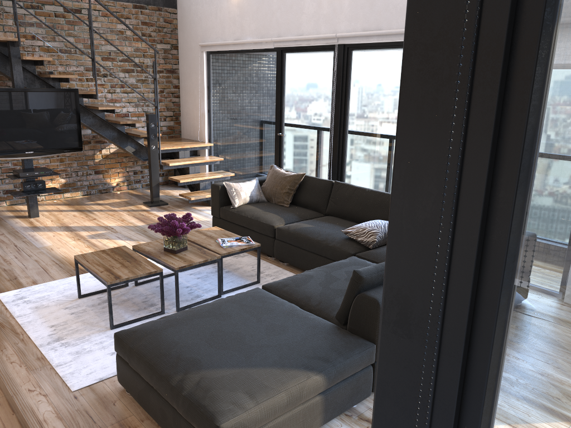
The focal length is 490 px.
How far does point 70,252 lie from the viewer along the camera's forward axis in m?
4.83

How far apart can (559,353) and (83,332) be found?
3.25 meters

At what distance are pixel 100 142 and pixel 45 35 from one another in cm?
188

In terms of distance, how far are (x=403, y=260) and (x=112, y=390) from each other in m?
2.47

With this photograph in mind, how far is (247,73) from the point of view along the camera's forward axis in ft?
21.5

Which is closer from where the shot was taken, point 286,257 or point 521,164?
point 521,164

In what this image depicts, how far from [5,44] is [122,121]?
1498 mm

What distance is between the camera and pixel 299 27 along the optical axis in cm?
564

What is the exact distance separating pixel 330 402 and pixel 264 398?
1.47ft

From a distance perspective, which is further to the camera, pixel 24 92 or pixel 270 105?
pixel 270 105

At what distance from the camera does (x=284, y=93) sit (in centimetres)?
613

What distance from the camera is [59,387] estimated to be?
8.96 feet

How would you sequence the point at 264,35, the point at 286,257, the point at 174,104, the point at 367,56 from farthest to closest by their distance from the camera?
the point at 174,104 > the point at 264,35 > the point at 367,56 > the point at 286,257

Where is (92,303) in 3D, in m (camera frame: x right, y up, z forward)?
(-1.46, -0.62, 3.74)

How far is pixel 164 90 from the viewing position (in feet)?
24.9

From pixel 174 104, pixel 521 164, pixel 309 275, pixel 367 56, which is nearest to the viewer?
pixel 521 164

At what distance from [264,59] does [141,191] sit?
2.75 meters

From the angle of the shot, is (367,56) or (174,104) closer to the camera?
(367,56)

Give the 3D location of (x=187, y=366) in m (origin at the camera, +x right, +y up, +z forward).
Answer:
(-0.46, -0.68, 2.30)

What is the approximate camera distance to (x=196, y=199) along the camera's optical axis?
21.0 ft

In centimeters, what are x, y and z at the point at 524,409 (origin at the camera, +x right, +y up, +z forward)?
(31, -24, 64)

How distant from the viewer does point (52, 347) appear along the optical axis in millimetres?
3122

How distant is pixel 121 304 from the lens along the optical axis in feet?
12.2
